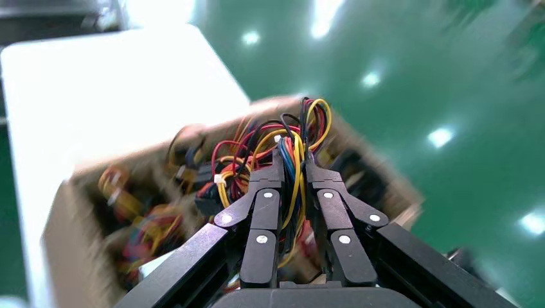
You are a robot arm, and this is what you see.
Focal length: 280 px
Work out which of the surface at <78, 235> and the surface at <103, 119> is closer to the camera.
The surface at <78, 235>.
For this image, determine the depth of the surface at <248, 126>. Use inches. No need to be exact.
17 in.
what is distance of the surface at <97, 164> to the camera
Use inches. No need to be exact.
13 in.
